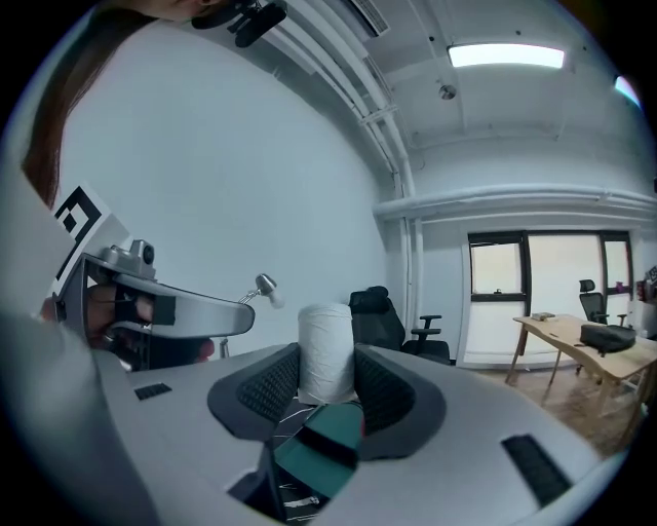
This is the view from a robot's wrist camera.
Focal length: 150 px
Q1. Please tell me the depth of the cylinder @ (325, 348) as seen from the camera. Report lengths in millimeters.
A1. ~97 mm

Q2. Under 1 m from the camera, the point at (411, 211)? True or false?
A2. false

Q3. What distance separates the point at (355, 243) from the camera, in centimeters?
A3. ~151.2 cm

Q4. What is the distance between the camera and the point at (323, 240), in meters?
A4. ~1.119 m

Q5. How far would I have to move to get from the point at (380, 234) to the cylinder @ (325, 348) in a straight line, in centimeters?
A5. ~219.2 cm

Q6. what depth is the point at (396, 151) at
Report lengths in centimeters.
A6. ~168.8 cm

